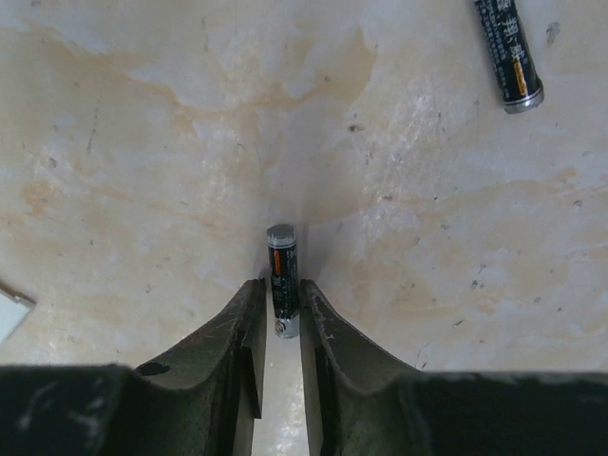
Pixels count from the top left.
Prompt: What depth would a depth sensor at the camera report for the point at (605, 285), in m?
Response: 0.151 metres.

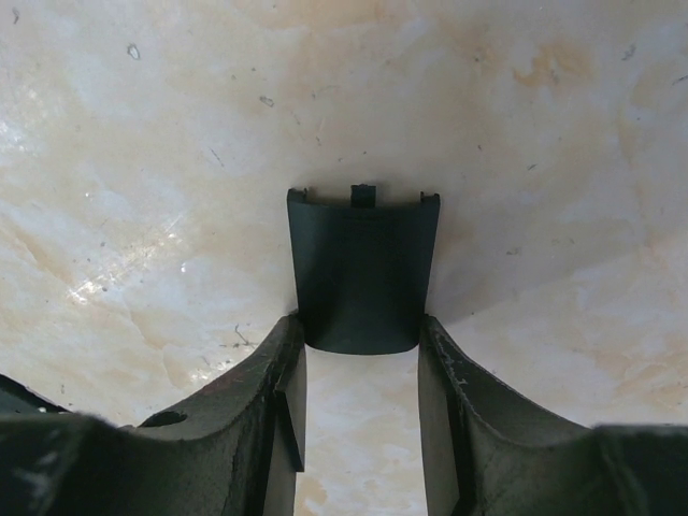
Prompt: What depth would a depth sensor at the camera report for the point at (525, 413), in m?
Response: 0.074 metres.

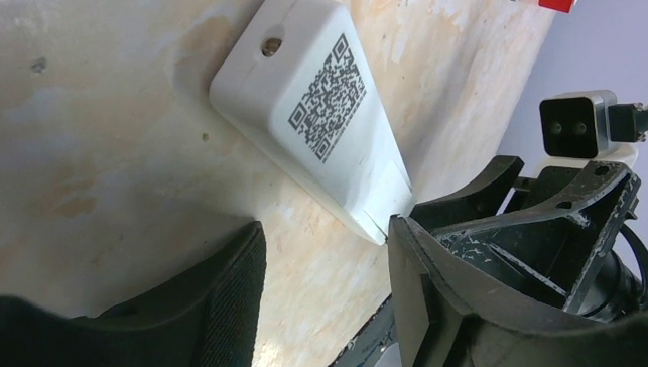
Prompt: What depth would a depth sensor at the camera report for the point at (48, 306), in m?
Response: 0.091 metres.

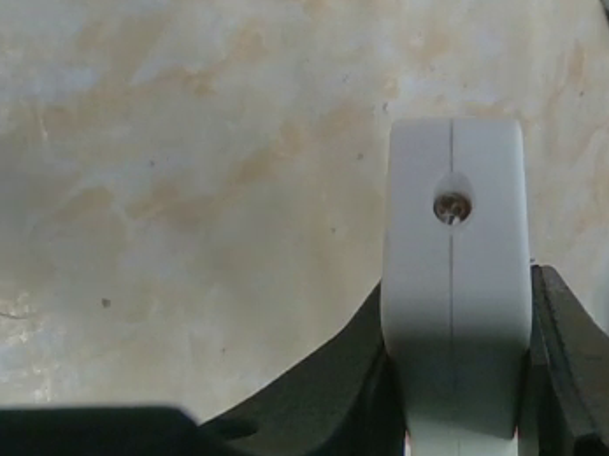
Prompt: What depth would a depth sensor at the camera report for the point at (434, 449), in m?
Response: 0.132 metres.

